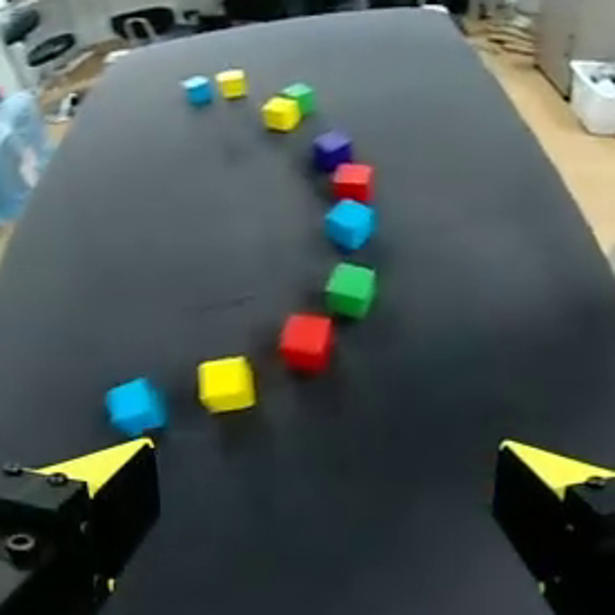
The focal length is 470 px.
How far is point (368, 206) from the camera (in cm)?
47.9
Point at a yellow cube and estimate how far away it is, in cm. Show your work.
Position in the image: (226, 384)
Opposite edges: (199, 389), (252, 381)
Size in the image = sqrt((252 - 199)^2 + (389 - 381)^2) = 54 px
Physical size ≈ 4.0 cm
Depth = focal length * physical size / size in the image = 470 * 4.0 / 54 = 34.8 cm
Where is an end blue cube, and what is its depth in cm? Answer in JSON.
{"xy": [137, 404], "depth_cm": 32.9}
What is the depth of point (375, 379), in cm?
35.6
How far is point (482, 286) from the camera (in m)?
0.401
